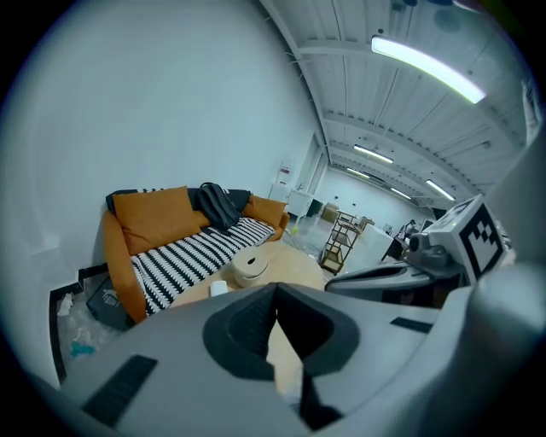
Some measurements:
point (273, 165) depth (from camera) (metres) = 2.0
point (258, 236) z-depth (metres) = 1.2
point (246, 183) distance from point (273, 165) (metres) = 0.7
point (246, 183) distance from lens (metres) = 1.7
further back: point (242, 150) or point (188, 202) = point (242, 150)
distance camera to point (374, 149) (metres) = 3.1
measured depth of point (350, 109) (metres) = 2.0
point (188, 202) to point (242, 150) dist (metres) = 0.9
